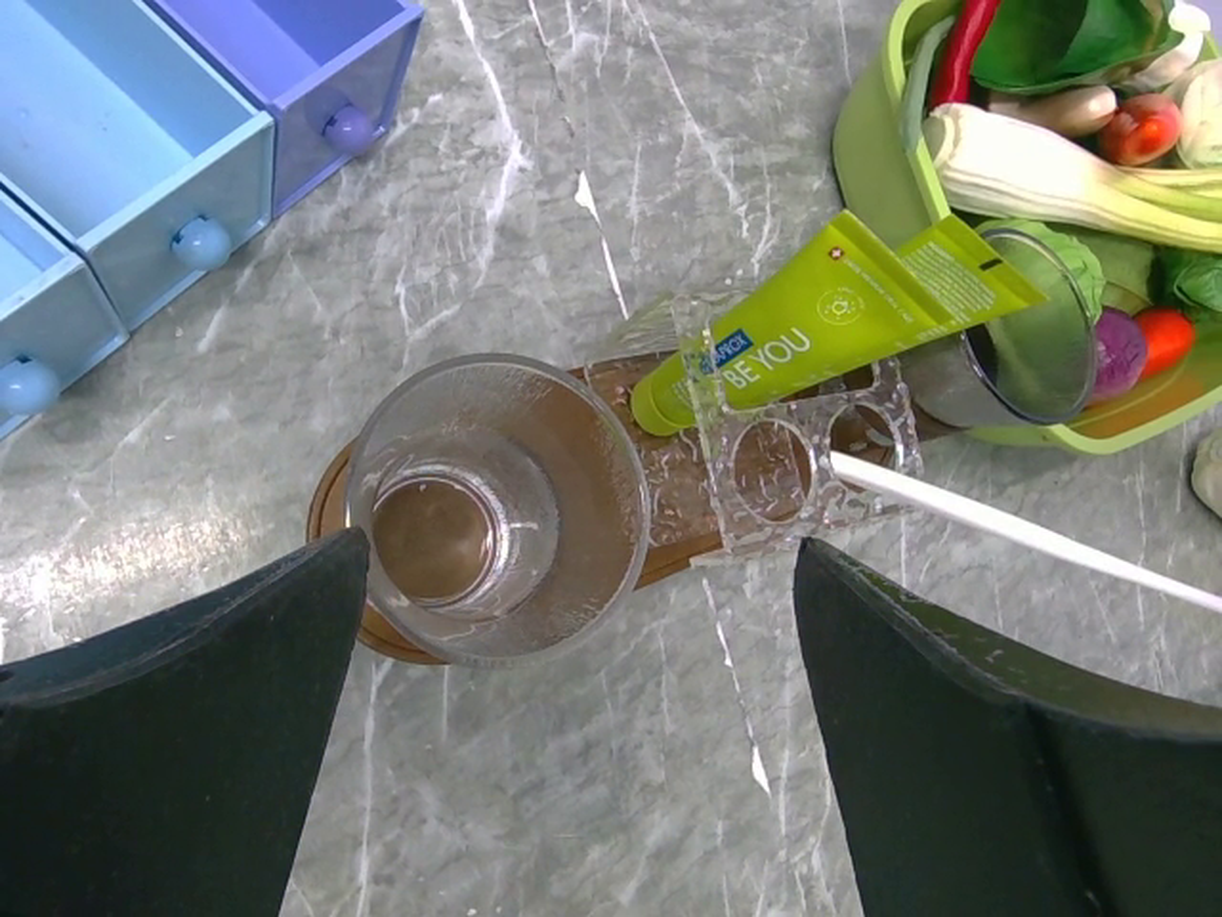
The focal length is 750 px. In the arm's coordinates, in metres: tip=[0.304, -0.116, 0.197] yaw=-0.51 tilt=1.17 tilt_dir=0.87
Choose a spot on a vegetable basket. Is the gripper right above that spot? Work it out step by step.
Vegetable basket: pixel (888, 186)
Spot straight below the gripper: (433, 597)
Error right in the picture ≈ 0.226 m
Error up in the picture ≈ 0.229 m
Picture right, in the arm's axes = (cos(yaw), sin(yaw)) = (cos(-0.51), sin(-0.51)) = (0.873, -0.488)
Picture up, in the arm's axes = (-sin(yaw), cos(yaw)) = (0.488, 0.873)
Move = error right × picture right + error up × picture up = 0.226 × (0.873, -0.488) + 0.229 × (0.488, 0.873) = (0.309, 0.090) m
Target = tip + move = (0.304, -0.116) + (0.309, 0.090) = (0.613, -0.026) m
Length of the move = √(0.309² + 0.090²) = 0.322 m
Lined up (within 0.02 m)? 0.322 ≥ 0.02, so no
